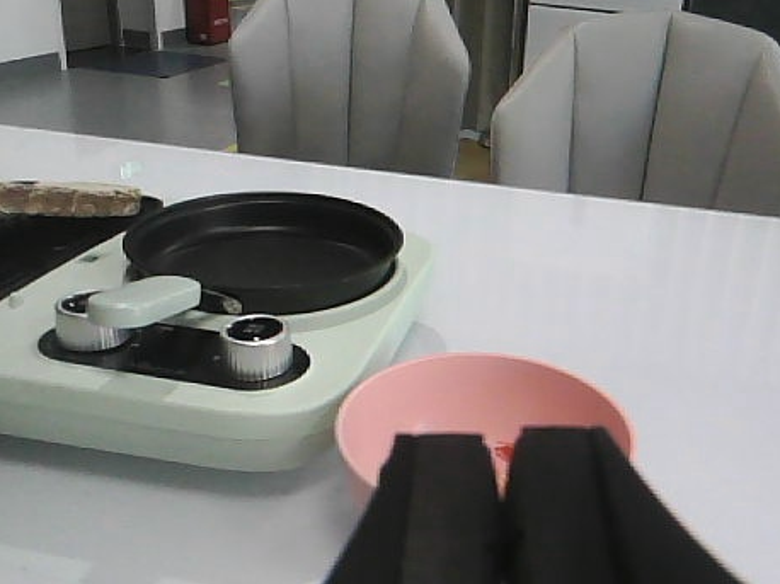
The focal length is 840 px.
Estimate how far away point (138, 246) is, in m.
0.499
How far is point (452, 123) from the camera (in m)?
1.706
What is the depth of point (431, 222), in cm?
78.9
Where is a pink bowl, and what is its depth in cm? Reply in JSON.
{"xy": [493, 395], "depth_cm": 42.6}
